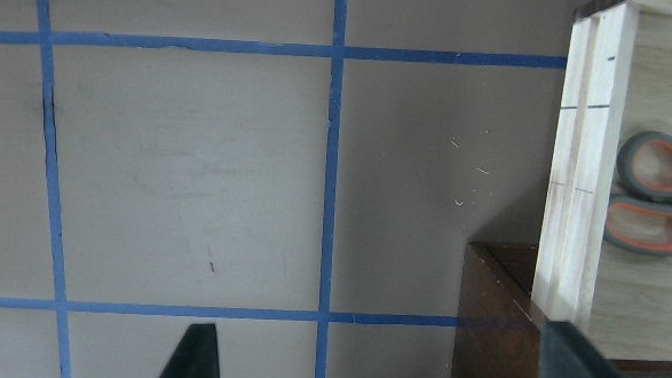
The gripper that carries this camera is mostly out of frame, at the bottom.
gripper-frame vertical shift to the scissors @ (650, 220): up by 0.8 cm
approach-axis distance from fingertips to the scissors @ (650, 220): 21.0 cm
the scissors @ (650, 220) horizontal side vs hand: right
